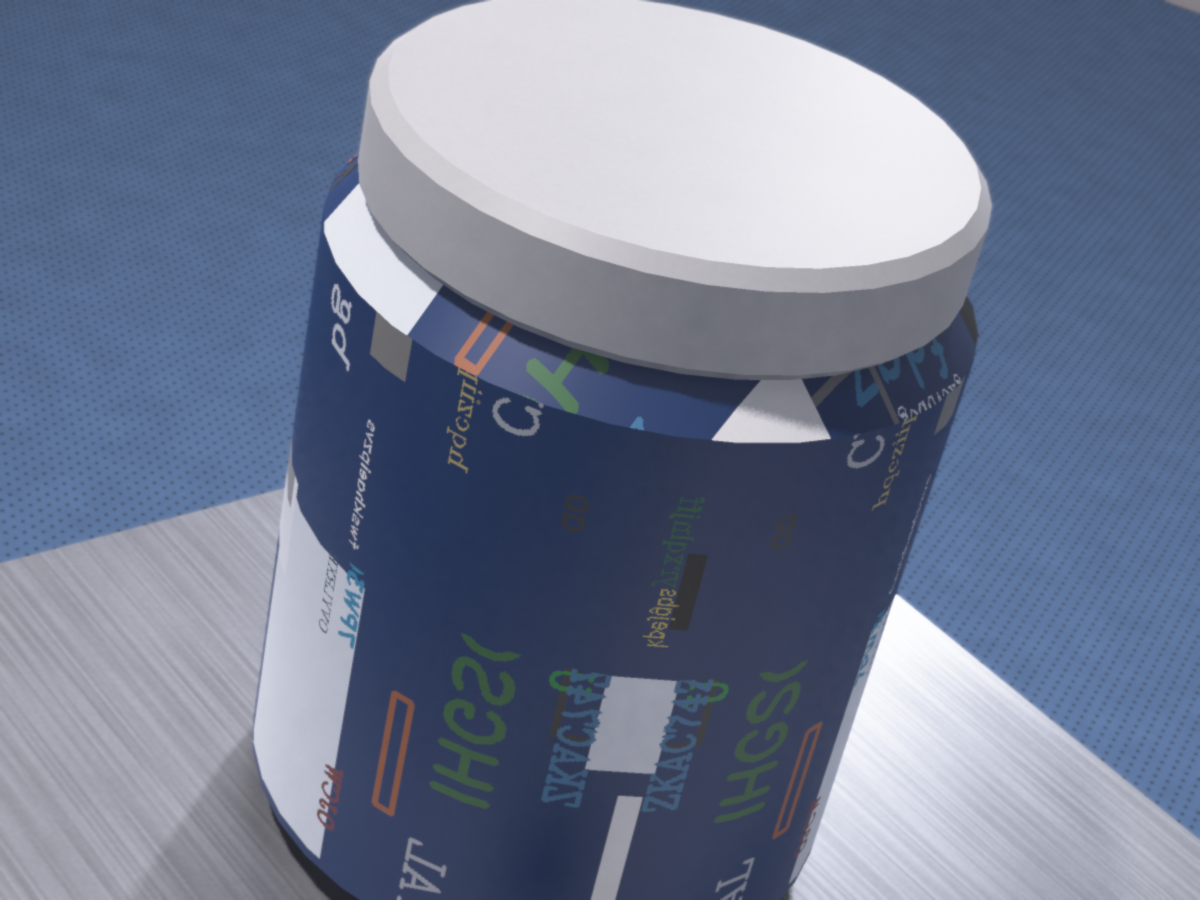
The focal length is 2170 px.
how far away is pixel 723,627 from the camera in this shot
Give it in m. around 0.26 m
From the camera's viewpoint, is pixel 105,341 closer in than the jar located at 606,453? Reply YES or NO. NO
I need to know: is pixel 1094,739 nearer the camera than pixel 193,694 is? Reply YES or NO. NO
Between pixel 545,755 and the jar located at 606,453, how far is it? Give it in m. around 0.05 m
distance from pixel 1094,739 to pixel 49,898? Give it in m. around 2.33 m
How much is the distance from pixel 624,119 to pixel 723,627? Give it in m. around 0.06 m
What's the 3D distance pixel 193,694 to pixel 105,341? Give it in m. around 2.56 m
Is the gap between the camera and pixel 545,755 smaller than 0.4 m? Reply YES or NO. YES
